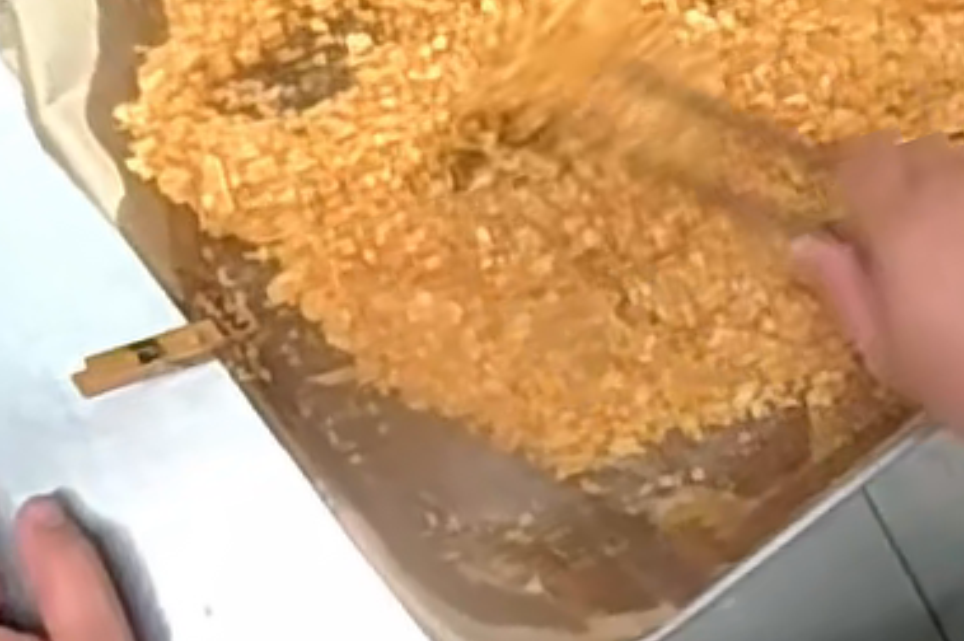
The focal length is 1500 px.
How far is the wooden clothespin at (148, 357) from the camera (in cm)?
52.4
